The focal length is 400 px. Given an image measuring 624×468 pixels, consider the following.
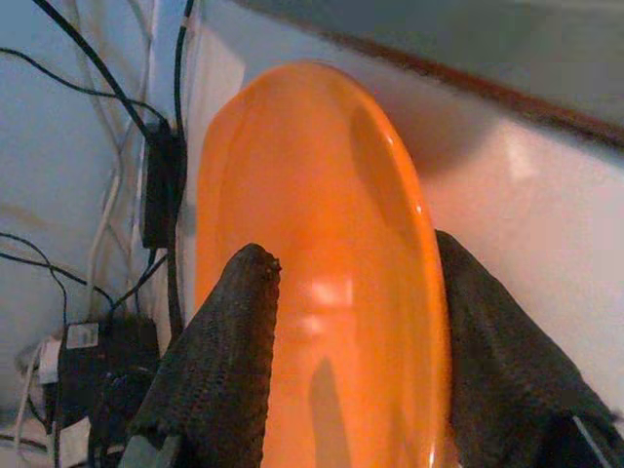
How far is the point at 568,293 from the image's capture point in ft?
0.254

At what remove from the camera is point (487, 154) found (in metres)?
0.095

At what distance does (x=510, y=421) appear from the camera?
0.201 feet

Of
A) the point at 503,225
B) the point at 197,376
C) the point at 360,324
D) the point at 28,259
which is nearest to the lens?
the point at 197,376

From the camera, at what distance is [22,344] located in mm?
524

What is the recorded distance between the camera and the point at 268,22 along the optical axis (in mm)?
218

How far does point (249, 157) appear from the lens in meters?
0.202

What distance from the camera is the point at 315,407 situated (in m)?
0.166

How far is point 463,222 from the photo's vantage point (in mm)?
99

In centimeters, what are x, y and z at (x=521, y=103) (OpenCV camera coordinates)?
(4.7, -3.0, 8.9)

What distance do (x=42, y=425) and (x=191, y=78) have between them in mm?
481

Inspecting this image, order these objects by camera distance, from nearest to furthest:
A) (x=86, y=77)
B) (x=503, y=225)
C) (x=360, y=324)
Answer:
(x=503, y=225)
(x=360, y=324)
(x=86, y=77)

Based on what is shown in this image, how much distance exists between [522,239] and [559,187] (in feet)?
0.042

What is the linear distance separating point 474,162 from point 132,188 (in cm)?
43.8

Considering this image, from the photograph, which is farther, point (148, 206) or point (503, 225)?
point (148, 206)

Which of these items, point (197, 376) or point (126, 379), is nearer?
point (197, 376)

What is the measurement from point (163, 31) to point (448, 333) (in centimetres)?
41.8

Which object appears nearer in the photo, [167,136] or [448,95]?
[448,95]

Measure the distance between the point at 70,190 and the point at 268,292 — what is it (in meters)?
0.433

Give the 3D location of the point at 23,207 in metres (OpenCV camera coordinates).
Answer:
(-0.312, -0.029, 0.421)

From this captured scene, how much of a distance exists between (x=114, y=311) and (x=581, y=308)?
558 millimetres

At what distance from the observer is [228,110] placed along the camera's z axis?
19.8 centimetres

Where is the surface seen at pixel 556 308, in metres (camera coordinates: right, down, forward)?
(0.048, 0.015, 0.079)
